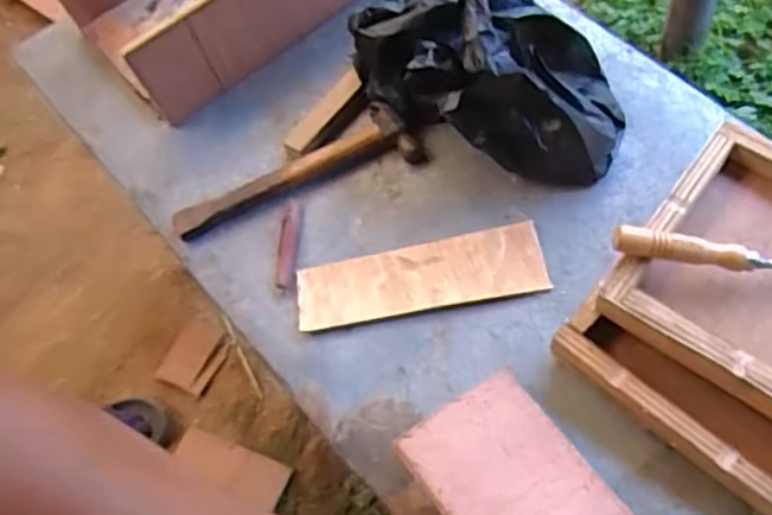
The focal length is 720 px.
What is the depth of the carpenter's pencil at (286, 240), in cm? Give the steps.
Edge pixels: (293, 201), (282, 291)
True size parallel to the image plane ≈ 8.9 cm
Size in the image = √((293 - 282)² + (291 - 201)²) = 91 px
Depth = focal length × true size / size in the image = 720 × 8.9 / 91 = 70.4 cm
